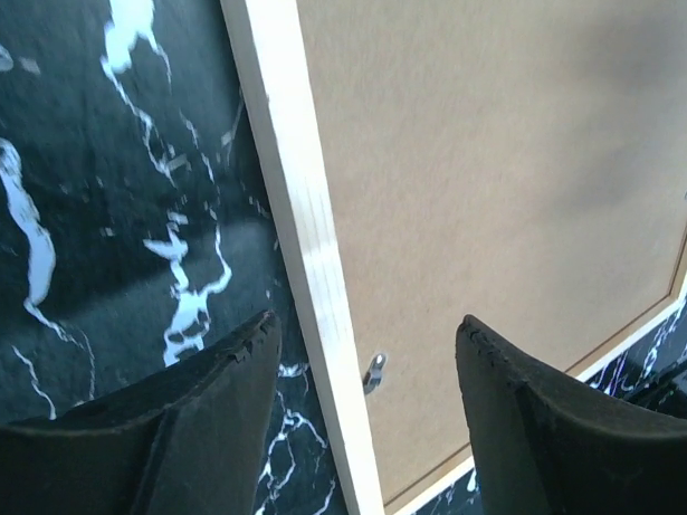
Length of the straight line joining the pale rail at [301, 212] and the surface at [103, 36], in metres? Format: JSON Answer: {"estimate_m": 0.073}
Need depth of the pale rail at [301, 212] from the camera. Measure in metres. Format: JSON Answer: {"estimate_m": 0.162}
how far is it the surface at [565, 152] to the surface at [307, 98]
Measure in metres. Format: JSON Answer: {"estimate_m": 0.154}
